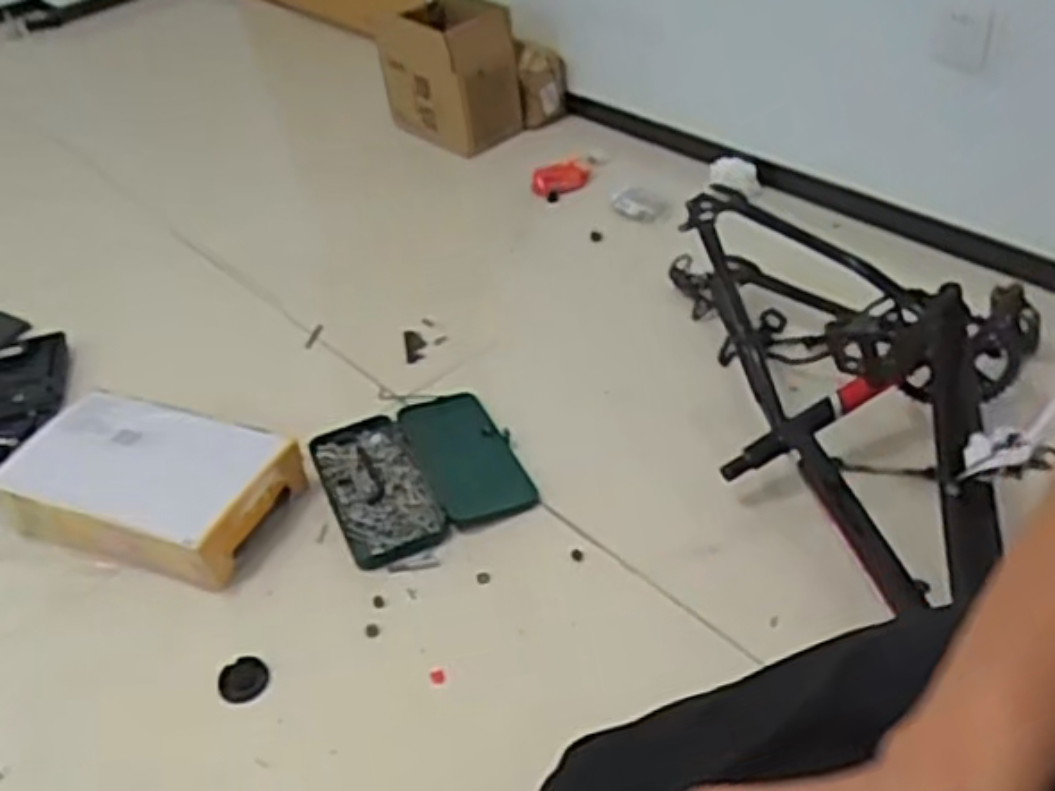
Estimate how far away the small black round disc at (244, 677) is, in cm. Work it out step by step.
Edge pixels: (217, 680), (270, 680)
Actual span ≈ 5.8 cm
Span in pixels = 270 - 217 = 53 px
Focal length ≈ 1050 px
Depth = focal length · actual span / span in pixels = 1050 · 5.8 / 53 = 114.9 cm
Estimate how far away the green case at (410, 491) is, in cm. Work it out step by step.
Edge pixels: (332, 509), (508, 438)
Actual span ≈ 24.7 cm
Span in pixels = √((508 - 332)² + (509 - 438)²) = 190 px
Depth = focal length · actual span / span in pixels = 1050 · 24.7 / 190 = 136.5 cm
